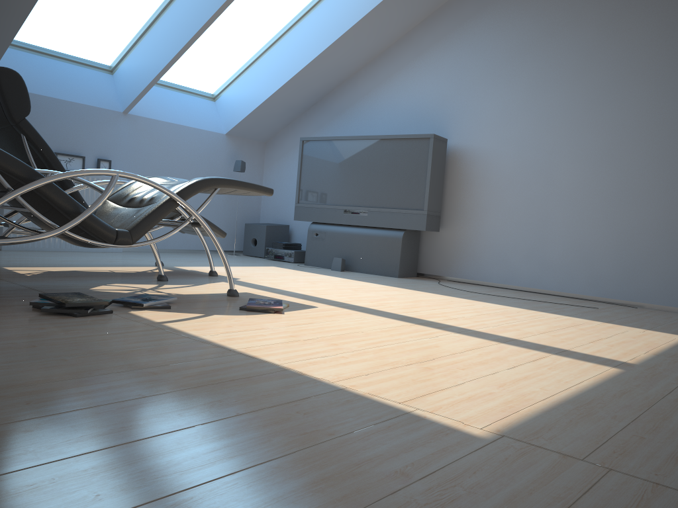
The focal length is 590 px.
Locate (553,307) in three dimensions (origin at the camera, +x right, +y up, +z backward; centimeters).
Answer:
(159, -40, -435)

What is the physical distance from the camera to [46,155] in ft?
12.0

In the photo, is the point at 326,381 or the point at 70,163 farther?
the point at 70,163

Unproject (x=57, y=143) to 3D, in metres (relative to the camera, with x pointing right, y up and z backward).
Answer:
(-2.79, 1.09, -5.81)

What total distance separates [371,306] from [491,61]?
3.37 metres

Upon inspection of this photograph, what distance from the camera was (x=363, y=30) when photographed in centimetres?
618

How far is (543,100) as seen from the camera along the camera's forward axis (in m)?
5.44

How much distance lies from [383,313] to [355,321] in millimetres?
419

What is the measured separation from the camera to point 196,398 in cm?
155

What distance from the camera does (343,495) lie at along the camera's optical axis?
3.48 feet

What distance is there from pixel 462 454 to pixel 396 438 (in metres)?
0.15

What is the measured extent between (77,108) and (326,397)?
5348mm

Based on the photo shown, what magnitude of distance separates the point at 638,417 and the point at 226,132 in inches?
252

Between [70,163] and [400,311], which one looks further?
[70,163]

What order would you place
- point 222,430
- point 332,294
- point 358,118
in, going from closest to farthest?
point 222,430, point 332,294, point 358,118

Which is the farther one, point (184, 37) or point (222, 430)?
point (184, 37)

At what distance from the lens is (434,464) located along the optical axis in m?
1.23

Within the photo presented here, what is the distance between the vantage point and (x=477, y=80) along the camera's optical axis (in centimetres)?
588

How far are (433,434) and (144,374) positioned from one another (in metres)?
0.87

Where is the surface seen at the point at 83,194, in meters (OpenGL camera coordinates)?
(-2.59, 0.61, -5.93)

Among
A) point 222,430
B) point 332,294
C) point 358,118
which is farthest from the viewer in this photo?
point 358,118

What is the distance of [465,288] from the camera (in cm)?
539

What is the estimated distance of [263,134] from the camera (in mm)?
7653
